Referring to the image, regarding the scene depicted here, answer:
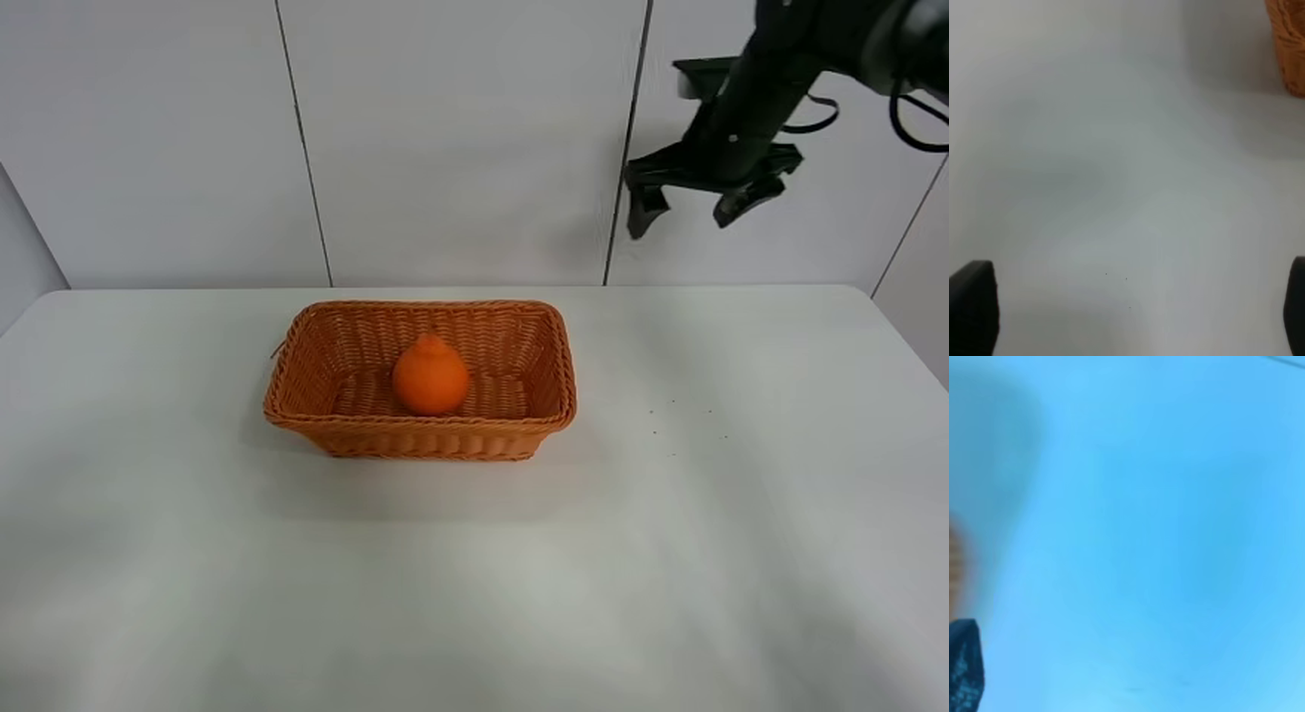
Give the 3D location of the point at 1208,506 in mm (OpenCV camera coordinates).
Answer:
(57, -19, 316)

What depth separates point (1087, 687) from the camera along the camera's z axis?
1.042 feet

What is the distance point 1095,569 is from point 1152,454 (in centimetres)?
9.0

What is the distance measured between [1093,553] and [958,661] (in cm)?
20.5

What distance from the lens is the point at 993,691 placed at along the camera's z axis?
1.047 ft

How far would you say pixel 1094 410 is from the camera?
1.046ft

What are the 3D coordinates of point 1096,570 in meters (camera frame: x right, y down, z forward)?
(-0.022, 0.026, 0.318)

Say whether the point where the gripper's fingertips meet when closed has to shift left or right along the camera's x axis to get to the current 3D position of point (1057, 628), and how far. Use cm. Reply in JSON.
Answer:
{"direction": "left", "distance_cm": 5.4}

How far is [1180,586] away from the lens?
0.316 m

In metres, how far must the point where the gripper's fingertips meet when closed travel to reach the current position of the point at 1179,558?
0.199

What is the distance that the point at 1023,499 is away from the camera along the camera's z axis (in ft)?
1.048

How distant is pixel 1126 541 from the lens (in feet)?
1.041

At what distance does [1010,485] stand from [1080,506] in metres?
0.051

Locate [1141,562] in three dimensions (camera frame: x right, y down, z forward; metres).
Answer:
(0.010, 0.020, 0.317)

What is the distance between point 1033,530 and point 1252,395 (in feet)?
0.592

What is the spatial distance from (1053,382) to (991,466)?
7.3 cm

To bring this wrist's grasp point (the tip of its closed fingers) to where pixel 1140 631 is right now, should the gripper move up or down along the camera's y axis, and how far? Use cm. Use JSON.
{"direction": "down", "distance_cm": 3.8}

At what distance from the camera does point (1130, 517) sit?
31.7cm

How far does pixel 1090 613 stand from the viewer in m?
0.318

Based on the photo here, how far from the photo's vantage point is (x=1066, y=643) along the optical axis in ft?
1.043

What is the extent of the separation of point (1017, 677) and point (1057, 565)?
8.2cm

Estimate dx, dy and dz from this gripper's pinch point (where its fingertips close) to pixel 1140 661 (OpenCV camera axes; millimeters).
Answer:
(4, 60, 197)
